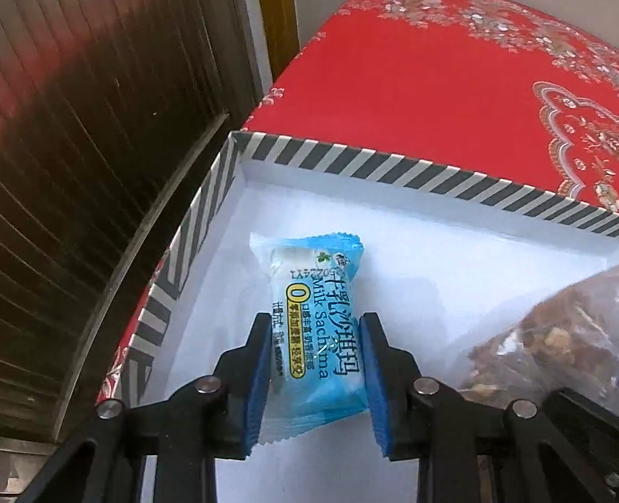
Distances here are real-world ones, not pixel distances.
From the point at (254,330) to the point at (302,410) it is 3.1 cm.
The point at (261,494) lies at a distance from the point at (398,191) of about 14.5 cm.
As the crow flies, the point at (154,127) to the point at (271,21) is 30.8 cm.
Of the pair the point at (333,326) and the point at (271,21), the one farther out is the point at (271,21).
